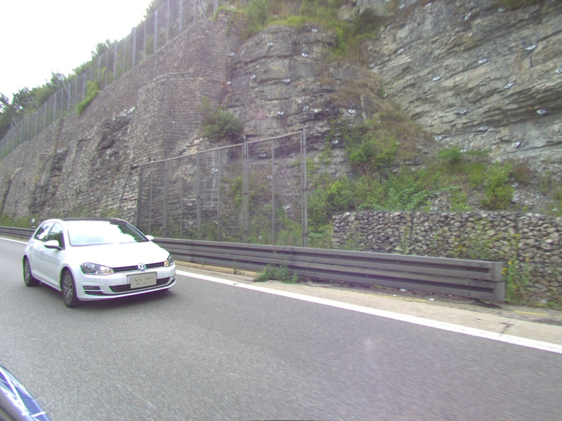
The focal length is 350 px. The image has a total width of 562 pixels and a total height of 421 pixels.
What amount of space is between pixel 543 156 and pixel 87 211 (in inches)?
870

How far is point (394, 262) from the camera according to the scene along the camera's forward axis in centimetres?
673

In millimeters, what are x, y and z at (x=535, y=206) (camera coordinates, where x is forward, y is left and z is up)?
(11597, -8560, 123)

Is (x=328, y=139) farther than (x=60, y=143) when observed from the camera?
No

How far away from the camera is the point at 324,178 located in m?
15.3

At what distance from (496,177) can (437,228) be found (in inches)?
270

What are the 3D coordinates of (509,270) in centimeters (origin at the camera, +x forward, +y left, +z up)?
(573, -378, -96)

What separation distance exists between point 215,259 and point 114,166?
41.3 feet

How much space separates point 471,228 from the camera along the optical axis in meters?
7.14

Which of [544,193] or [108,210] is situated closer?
[544,193]

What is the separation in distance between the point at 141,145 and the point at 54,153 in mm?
17241

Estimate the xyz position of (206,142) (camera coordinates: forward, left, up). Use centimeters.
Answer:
(1637, 345, 307)

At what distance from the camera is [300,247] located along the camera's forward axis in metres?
9.53

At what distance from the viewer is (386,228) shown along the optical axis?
820 centimetres

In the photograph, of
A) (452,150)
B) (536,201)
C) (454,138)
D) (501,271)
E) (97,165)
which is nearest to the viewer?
(501,271)

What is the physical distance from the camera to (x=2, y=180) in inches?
1461

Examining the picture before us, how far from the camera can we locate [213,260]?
10.1 metres

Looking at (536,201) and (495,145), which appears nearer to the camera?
(536,201)

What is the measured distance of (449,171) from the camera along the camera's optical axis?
14.2 metres

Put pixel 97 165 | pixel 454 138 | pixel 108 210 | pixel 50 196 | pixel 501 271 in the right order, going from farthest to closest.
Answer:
pixel 50 196 > pixel 97 165 > pixel 108 210 > pixel 454 138 > pixel 501 271

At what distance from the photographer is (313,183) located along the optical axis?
15215 mm

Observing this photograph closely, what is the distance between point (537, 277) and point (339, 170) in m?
10.3

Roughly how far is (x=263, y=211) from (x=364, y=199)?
167 inches
